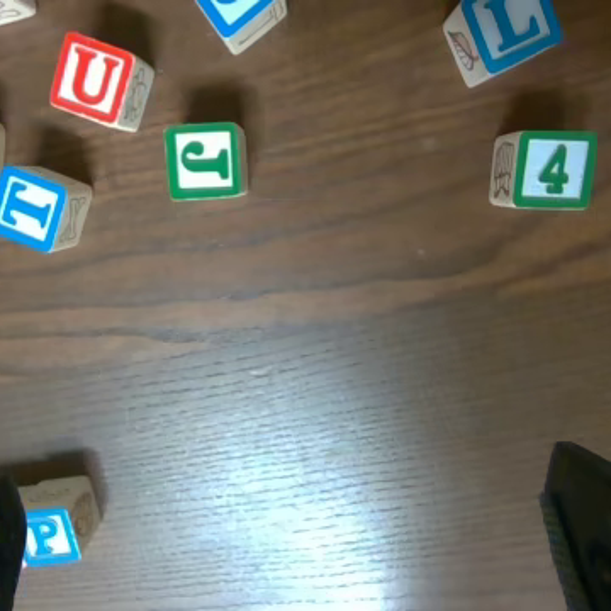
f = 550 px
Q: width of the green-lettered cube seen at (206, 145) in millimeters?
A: 33
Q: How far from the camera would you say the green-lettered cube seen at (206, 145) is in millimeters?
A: 225
